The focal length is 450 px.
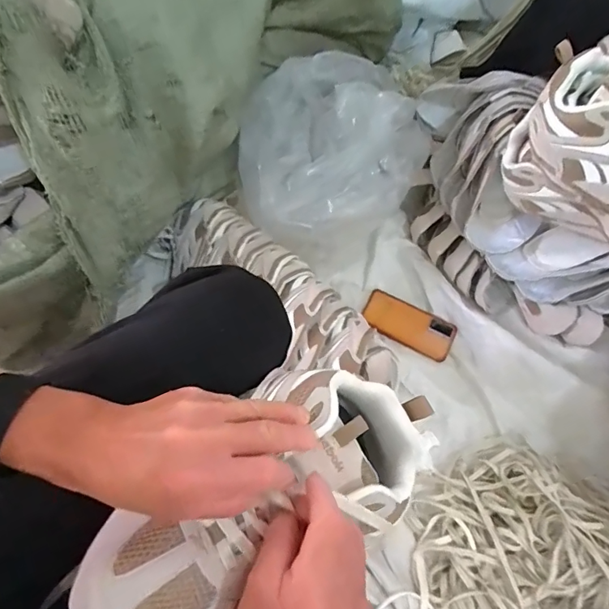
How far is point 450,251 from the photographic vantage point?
824 mm

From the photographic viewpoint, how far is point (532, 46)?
75.0cm

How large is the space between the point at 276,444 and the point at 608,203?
0.546 metres

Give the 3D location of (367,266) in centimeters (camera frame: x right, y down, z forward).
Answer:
(11.8, -7.2, 85.0)

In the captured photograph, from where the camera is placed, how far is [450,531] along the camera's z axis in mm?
619

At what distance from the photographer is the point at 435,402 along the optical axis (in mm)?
751

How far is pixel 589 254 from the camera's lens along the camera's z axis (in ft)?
2.386

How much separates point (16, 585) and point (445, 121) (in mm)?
893

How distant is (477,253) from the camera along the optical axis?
2.580ft

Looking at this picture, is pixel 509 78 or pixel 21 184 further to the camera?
pixel 509 78

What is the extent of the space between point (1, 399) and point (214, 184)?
606 mm

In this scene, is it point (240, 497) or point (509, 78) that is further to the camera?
point (509, 78)

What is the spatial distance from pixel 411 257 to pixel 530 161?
28.9cm

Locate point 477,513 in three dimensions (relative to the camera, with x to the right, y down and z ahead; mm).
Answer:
(245, 297, 637)

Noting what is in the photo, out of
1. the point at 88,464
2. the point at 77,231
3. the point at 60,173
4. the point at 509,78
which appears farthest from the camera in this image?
the point at 509,78

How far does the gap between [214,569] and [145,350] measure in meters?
0.162

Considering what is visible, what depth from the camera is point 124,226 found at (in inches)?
22.99

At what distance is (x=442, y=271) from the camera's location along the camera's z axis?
848 mm

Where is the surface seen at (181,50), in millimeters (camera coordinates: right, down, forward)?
(-143, -296, 523)

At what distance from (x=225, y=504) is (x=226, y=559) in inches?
1.90

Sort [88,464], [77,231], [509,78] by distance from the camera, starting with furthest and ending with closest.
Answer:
[509,78] → [77,231] → [88,464]

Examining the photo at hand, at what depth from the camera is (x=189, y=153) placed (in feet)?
1.753

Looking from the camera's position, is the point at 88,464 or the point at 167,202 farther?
the point at 167,202
